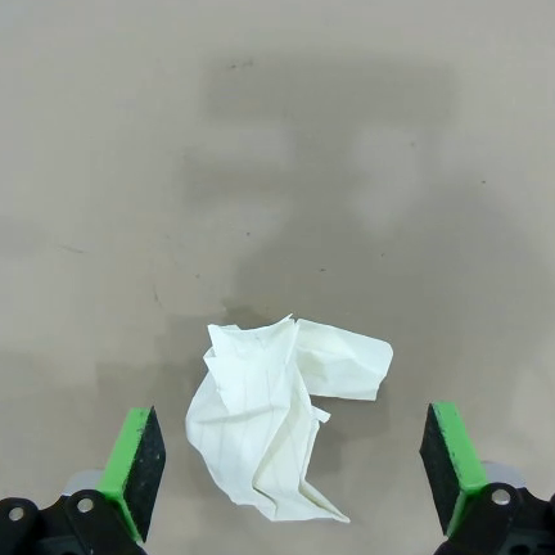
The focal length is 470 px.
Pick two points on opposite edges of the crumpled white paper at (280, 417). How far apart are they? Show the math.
Physical size ≈ 6.1 cm
Endpoints: (257, 509), (306, 320)
Size in pixels = sqrt((306 - 257)^2 + (509 - 320)^2) = 195 px
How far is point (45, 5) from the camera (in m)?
0.130
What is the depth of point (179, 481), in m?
0.175
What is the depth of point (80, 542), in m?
0.080
